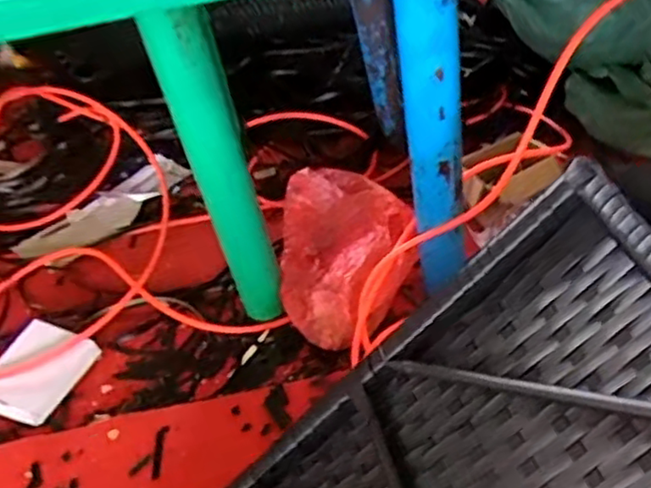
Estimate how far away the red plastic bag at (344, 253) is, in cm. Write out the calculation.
Opposite edges: (336, 168), (336, 351)
Physical size ≈ 24.8 cm
Size in the image = 351 − 168 = 183 px
Focal length ≈ 660 px
Depth = focal length × physical size / size in the image = 660 × 24.8 / 183 = 89.4 cm
